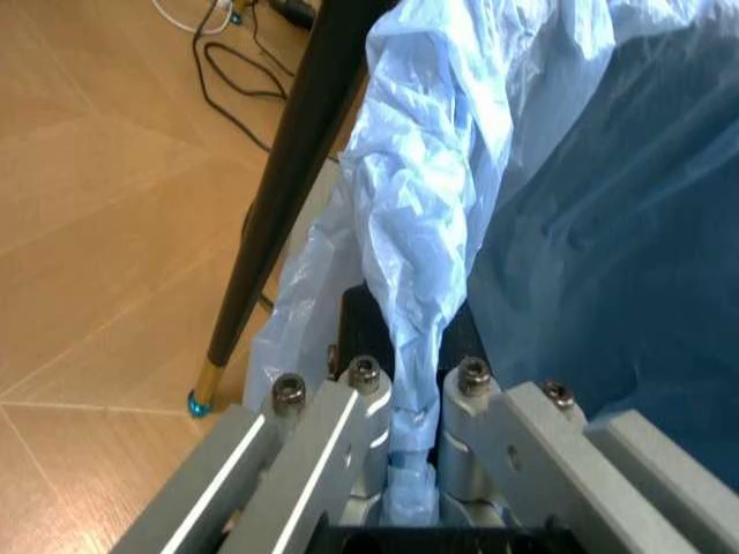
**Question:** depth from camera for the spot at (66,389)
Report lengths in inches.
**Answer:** Approx. 18.2 inches

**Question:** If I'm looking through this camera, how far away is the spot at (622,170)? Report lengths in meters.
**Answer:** Approx. 0.158 meters

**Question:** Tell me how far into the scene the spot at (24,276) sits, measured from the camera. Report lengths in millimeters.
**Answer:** Approx. 492 millimeters

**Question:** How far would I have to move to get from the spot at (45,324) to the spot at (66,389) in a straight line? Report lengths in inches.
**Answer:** Approx. 2.9 inches

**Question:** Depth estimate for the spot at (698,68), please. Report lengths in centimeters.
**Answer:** Approx. 13.5 centimeters

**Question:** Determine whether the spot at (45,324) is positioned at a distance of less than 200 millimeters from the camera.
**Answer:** No

